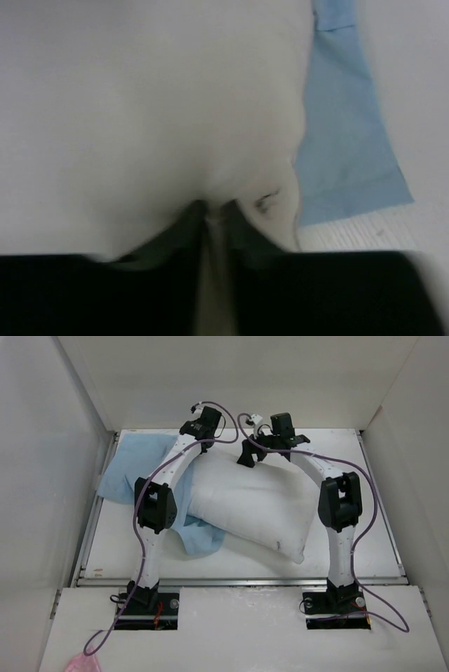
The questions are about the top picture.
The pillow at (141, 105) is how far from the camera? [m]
Approx. 0.20m.
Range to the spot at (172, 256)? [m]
Approx. 0.07m.
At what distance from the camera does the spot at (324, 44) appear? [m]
Approx. 0.22m.
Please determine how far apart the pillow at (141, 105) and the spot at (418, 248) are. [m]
Approx. 0.23m.
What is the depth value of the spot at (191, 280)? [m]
Approx. 0.08m.
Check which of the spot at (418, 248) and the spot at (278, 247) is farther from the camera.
The spot at (418, 248).
